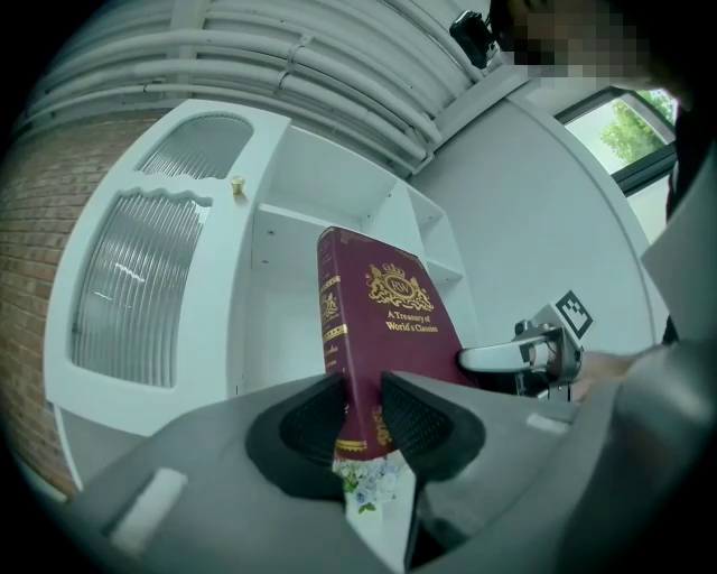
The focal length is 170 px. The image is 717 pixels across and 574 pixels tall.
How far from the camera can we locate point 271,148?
251mm

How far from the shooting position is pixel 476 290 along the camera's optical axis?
821mm

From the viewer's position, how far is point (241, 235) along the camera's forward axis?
0.189 meters

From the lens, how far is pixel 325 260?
0.160m

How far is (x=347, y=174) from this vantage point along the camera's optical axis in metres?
0.493

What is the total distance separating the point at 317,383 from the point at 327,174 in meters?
0.583

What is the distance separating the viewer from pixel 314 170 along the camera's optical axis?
464 mm

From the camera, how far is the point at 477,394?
0.065 metres

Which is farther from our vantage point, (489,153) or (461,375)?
(489,153)

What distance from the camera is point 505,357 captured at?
0.132 meters

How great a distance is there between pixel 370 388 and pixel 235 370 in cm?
20.5

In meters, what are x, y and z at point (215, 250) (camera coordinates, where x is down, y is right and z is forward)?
(-0.045, -0.175, 0.166)

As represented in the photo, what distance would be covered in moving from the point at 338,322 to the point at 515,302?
36.83 inches

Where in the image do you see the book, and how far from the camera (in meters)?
[382,325], 0.141 meters

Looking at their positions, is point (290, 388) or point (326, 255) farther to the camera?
point (326, 255)

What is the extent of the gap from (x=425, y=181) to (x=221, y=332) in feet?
4.916

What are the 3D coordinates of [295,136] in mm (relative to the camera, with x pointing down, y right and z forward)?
(-410, -175, 350)

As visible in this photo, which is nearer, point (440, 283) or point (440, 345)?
point (440, 345)
